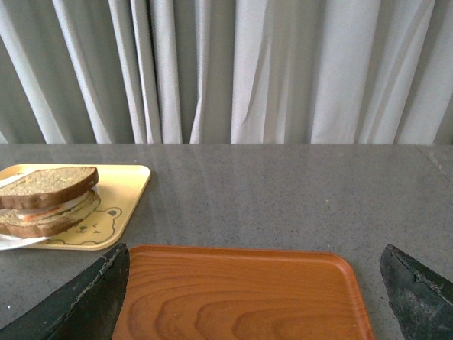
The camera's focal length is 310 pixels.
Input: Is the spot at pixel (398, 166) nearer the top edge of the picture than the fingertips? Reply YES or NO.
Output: YES
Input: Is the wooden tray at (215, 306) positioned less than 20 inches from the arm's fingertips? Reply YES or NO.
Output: YES
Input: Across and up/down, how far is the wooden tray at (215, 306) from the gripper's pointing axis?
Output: left: 1.0 inches / down: 8.9 inches
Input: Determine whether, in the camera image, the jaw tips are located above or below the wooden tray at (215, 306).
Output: above
